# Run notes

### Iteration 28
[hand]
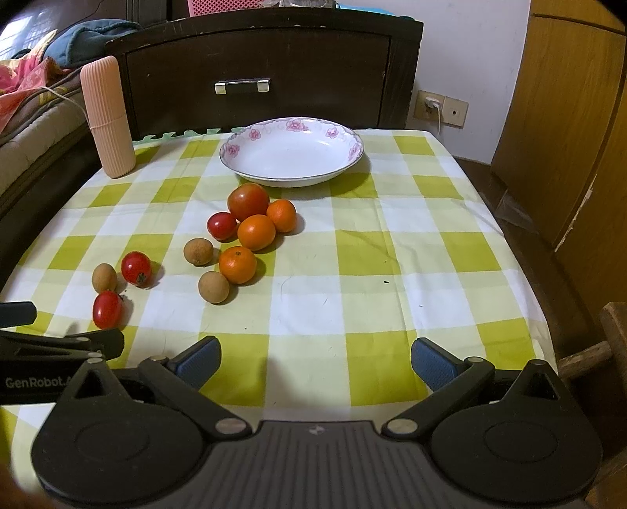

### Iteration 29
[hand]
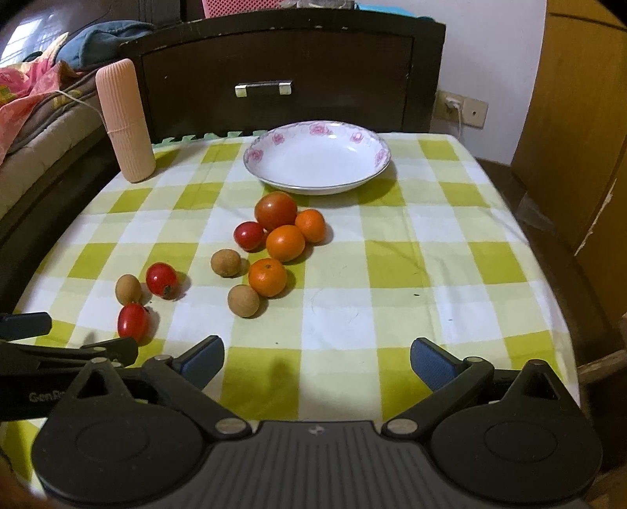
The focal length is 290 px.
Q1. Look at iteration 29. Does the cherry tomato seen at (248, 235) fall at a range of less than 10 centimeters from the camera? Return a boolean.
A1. false


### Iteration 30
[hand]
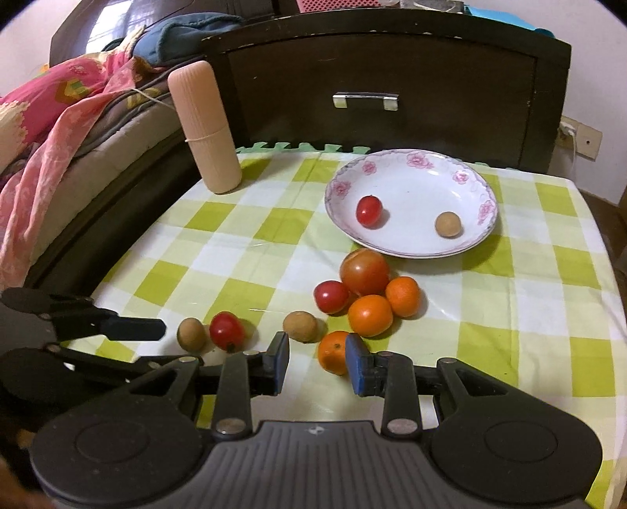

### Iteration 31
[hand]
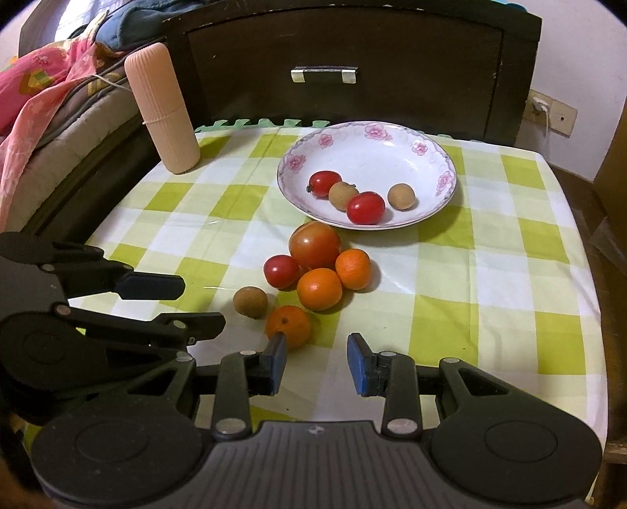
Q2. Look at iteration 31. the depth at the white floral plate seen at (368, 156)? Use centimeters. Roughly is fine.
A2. 33 centimeters

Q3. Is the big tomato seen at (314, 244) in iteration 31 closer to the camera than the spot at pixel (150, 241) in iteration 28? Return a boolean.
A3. true


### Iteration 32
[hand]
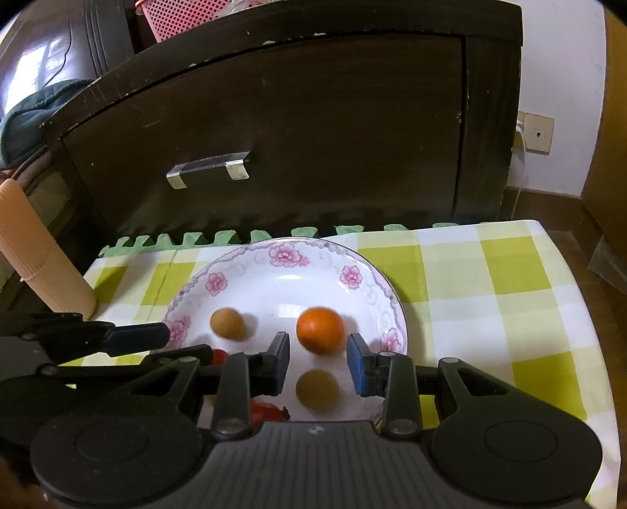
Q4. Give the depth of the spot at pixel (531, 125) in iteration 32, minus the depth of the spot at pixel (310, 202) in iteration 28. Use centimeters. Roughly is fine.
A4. 15 centimeters


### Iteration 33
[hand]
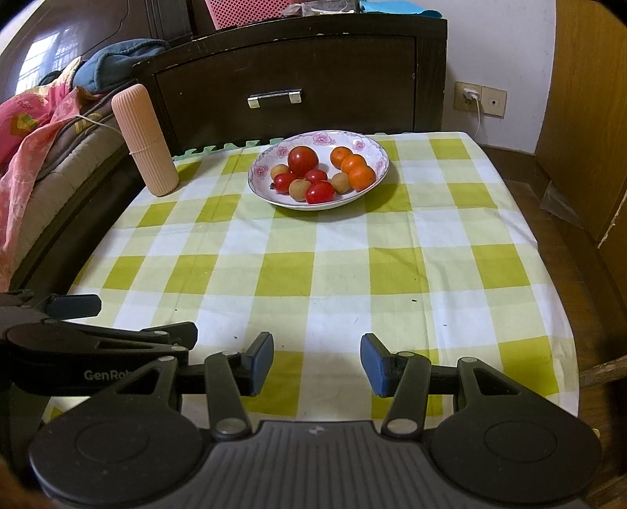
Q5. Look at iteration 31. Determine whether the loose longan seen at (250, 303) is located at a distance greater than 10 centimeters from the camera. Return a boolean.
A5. true

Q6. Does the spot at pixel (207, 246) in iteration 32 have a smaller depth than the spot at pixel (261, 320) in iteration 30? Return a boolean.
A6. false

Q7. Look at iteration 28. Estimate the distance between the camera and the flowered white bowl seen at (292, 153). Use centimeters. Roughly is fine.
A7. 38 centimeters

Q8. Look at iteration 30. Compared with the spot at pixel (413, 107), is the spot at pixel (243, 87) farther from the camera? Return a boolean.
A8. true

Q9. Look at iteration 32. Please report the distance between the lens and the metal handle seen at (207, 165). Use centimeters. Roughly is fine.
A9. 24 centimeters

